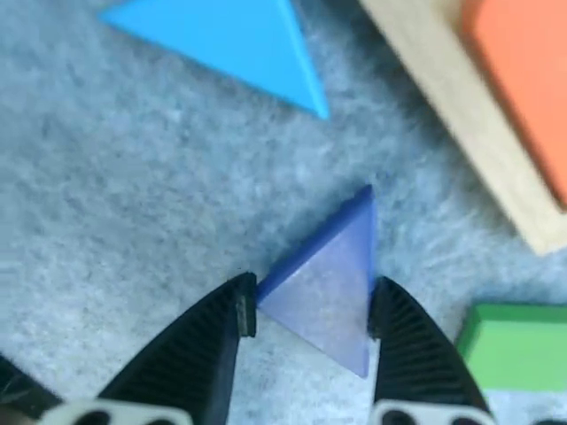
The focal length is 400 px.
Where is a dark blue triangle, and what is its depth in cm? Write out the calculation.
Location: (328, 283)
Edges: (267, 274), (374, 282)
Apparent span = sqrt((374 - 267)^2 + (282 - 274)^2) = 107 px
True span: about 3.0 cm
Distance from the camera = focal length * true span / apparent span = 400 * 3.0 / 107 = 11.2 cm
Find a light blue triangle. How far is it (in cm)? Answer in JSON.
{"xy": [229, 39], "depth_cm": 7.4}
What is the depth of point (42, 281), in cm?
13.0
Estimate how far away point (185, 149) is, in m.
0.098
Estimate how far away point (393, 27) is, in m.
0.072
